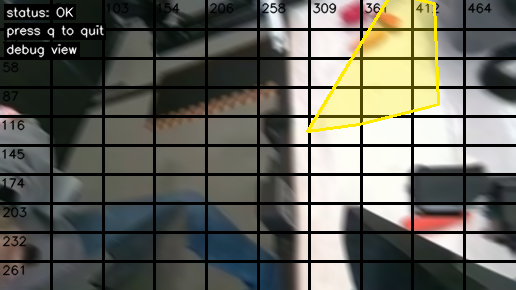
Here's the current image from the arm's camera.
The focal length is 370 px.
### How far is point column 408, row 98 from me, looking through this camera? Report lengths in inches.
about 18.3 inches

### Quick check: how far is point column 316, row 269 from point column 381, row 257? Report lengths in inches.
about 12.1 inches

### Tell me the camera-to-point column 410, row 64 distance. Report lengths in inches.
about 19.5 inches

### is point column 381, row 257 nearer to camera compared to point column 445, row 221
yes

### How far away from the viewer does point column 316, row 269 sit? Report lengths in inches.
about 14.7 inches

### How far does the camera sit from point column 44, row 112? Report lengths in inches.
about 82.4 inches

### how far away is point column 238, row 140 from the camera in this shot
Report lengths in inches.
about 67.7 inches

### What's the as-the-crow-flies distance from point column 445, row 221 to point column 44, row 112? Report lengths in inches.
about 89.2 inches

